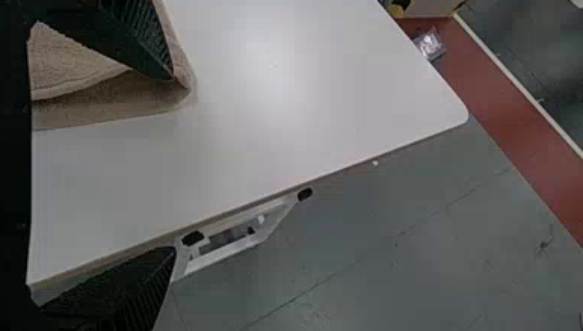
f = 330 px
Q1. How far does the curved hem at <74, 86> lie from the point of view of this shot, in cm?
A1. 28.5cm

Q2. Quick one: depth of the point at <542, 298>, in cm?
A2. 145.3cm

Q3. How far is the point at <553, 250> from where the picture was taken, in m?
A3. 1.653m

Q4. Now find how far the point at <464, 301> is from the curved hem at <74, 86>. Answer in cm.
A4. 148.3cm

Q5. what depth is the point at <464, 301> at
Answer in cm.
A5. 129.9cm

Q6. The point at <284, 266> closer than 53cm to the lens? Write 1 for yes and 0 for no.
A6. 0

